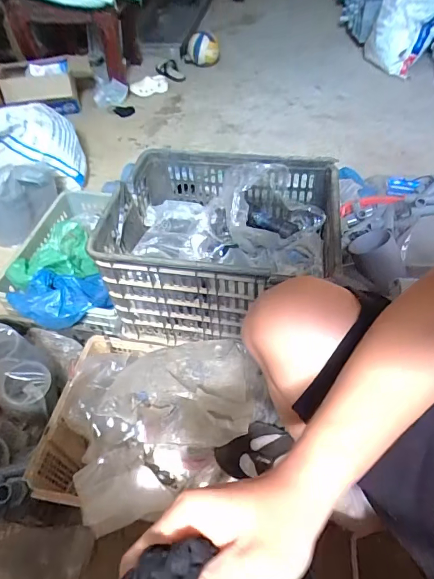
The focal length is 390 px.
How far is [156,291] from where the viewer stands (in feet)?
2.44

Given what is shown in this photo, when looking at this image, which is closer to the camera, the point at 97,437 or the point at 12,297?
the point at 97,437

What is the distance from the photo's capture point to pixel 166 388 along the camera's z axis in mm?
712

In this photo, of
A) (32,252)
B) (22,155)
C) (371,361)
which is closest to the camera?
(371,361)

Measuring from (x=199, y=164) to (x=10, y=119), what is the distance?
115.5cm

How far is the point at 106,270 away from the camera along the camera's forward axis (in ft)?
2.39

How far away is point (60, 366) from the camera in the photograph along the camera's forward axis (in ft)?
3.24

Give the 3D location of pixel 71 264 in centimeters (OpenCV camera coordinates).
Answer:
(-38.4, -6.7, 103.8)

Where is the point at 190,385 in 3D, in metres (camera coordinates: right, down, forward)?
(-0.050, 0.178, 0.732)

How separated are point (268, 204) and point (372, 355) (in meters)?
0.64

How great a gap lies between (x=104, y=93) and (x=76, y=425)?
2283 mm

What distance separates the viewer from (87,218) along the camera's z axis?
4.265ft

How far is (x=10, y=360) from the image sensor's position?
873mm

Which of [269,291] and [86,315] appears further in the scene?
[86,315]

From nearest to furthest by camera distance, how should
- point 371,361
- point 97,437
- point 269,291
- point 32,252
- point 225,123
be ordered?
point 371,361
point 269,291
point 97,437
point 32,252
point 225,123

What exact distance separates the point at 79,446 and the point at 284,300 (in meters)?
0.75

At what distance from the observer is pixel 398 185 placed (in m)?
1.52

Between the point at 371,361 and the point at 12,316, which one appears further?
the point at 12,316

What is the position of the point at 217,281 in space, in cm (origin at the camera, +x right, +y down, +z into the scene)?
(0.0, -1.5, 68.2)

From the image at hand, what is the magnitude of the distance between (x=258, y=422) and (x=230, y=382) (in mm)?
98

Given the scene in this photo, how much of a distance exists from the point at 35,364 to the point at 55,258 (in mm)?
286

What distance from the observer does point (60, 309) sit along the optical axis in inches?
36.87

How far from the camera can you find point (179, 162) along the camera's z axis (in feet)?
2.97
